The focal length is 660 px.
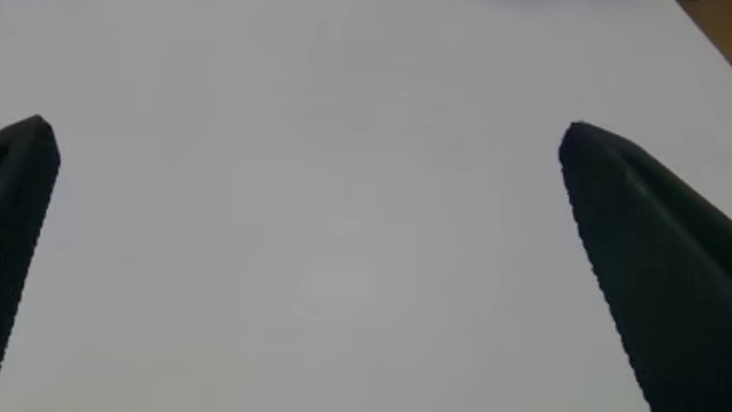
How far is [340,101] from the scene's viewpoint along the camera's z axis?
0.363 metres

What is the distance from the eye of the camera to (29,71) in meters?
0.339

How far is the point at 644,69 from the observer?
431 mm

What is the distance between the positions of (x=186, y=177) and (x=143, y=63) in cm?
9.7

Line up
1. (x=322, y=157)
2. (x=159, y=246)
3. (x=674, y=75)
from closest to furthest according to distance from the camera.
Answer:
(x=159, y=246) → (x=322, y=157) → (x=674, y=75)

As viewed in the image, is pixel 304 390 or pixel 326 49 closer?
pixel 304 390

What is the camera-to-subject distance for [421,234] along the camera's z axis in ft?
1.004

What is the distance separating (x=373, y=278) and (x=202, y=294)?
0.073m

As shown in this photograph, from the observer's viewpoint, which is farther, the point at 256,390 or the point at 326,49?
the point at 326,49

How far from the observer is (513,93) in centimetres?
39.2

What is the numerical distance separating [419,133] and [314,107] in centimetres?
5.8

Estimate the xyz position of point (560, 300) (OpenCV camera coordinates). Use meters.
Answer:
(0.080, 0.039, 0.294)

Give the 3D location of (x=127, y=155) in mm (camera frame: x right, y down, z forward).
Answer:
(-118, -25, 308)

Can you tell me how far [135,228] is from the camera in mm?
279

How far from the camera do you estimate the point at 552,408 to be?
0.259 m

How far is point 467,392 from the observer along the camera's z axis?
0.841 ft

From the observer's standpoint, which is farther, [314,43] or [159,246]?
[314,43]

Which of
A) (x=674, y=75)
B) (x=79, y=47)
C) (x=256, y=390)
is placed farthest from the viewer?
(x=674, y=75)

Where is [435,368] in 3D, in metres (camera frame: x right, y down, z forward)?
(0.025, 0.062, 0.260)

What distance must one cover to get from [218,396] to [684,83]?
0.342 meters

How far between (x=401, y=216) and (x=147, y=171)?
122 millimetres

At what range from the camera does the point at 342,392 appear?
0.246m

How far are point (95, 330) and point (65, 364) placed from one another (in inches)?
0.68
